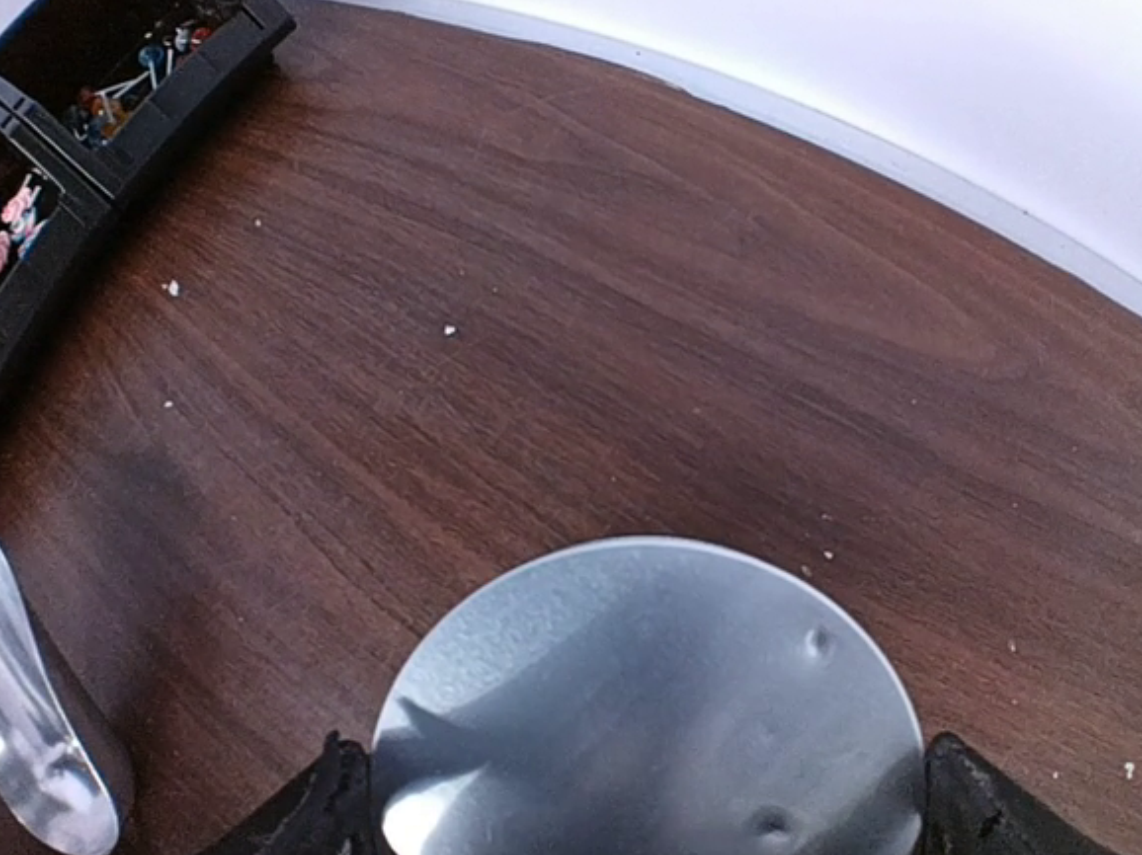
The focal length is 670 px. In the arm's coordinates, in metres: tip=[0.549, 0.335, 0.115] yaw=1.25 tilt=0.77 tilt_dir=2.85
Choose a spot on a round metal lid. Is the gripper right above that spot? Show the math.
Round metal lid: at (654, 721)
Where the gripper would land: (647, 784)
Gap right in the picture ~ 0.001 m
Gap up in the picture ~ 0.011 m
Picture right, in the arm's axes = (cos(yaw), sin(yaw)) = (cos(1.25), sin(1.25)) = (0.315, 0.949)
Picture up, in the arm's axes = (-sin(yaw), cos(yaw)) = (-0.949, 0.315)
Move = gap right * picture right + gap up * picture up = 0.001 * (0.315, 0.949) + 0.011 * (-0.949, 0.315) = (-0.010, 0.004) m
New position = tip + move = (0.549, 0.335) + (-0.010, 0.004) = (0.539, 0.339) m
Distance to move = sqrt((-0.010)**2 + 0.004**2) = 0.011 m
Lined up (within 0.02 m)? 0.011 < 0.02, so yes
